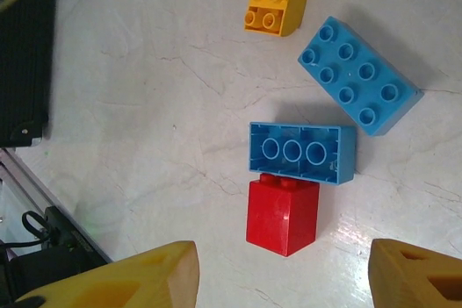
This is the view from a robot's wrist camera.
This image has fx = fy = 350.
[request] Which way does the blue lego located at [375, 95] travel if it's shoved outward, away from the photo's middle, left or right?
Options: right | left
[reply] right
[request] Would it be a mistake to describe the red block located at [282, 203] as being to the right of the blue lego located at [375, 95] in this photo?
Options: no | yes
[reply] yes
